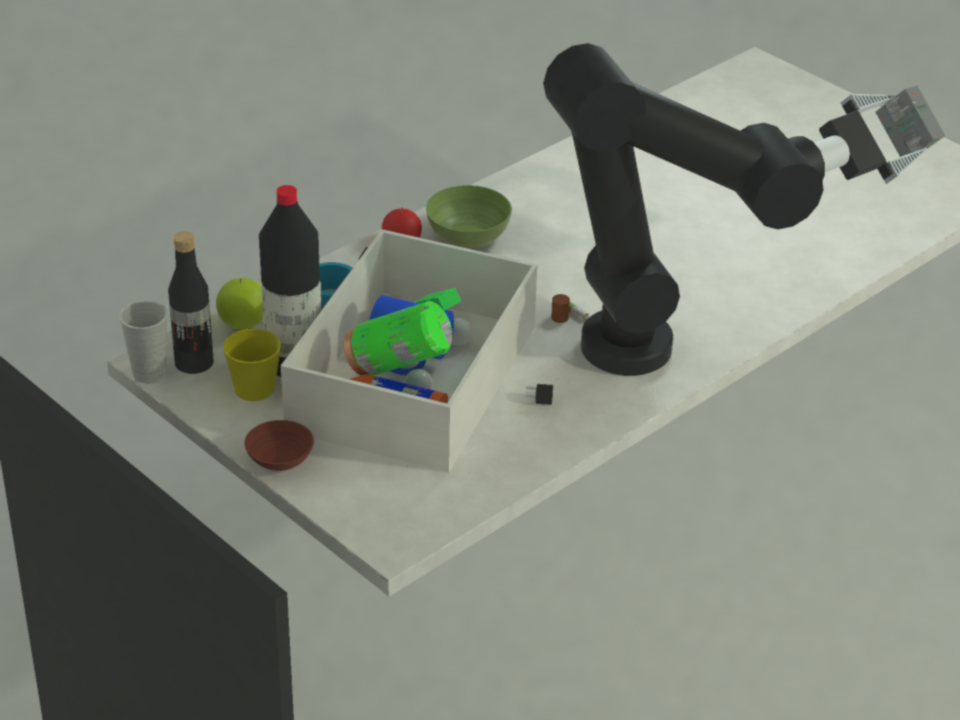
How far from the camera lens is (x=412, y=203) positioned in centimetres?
489.0

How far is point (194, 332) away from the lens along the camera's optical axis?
301.9cm

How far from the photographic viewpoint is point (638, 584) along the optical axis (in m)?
3.85

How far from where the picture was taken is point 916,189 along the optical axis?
352.6 cm

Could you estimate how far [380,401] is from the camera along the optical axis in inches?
112.67

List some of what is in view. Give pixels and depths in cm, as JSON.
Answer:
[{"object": "jar", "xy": [398, 339], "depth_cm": 291.1}, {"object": "bottle", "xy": [189, 310], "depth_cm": 299.3}]

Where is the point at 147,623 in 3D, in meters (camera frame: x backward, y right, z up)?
(-2.876, -0.476, -0.377)

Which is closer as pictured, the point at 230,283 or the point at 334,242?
the point at 230,283

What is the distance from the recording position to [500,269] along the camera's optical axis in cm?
313.0

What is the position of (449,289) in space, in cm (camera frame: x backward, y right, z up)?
(-306.4, -4.6, 10.7)

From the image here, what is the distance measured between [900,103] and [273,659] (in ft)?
4.17

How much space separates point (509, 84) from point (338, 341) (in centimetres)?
240.5

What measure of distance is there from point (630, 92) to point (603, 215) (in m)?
0.22

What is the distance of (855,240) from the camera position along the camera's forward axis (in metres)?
3.39

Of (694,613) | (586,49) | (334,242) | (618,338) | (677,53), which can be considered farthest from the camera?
(677,53)

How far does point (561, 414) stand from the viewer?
3006 mm

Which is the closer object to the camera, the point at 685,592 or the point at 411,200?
the point at 685,592

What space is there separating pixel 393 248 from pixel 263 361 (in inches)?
13.25
